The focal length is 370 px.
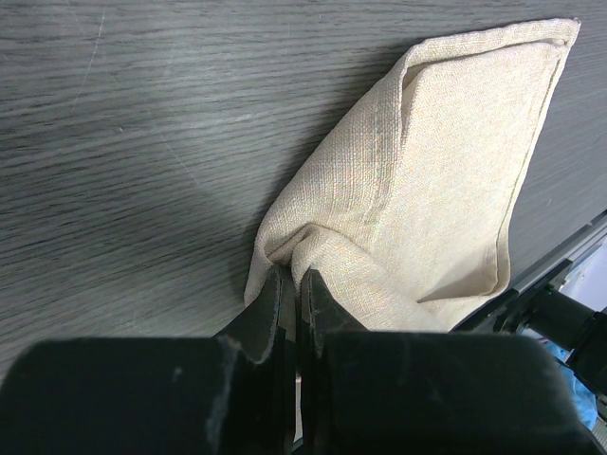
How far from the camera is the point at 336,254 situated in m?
0.15

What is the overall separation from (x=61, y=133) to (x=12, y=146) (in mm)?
10

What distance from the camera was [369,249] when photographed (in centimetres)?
18.4

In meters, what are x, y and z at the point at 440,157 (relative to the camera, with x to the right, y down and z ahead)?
(0.070, -0.037, 0.191)

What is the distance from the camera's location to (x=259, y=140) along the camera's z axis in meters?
0.12

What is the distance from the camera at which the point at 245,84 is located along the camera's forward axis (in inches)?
4.34

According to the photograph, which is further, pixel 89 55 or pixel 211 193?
pixel 211 193

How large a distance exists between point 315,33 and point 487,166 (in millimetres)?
159

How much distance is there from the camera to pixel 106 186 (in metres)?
0.10

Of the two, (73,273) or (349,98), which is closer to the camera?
(73,273)

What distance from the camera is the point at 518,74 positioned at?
0.655ft

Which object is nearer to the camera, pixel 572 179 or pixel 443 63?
pixel 443 63

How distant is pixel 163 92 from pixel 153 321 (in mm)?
78

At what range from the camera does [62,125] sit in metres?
0.09

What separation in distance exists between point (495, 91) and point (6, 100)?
206mm

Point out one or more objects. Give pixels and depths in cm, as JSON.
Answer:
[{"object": "napkin", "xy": [446, 161], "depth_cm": 19.6}]

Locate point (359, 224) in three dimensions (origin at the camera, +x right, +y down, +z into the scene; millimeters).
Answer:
(25, -2, 170)

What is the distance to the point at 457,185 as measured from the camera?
0.22m
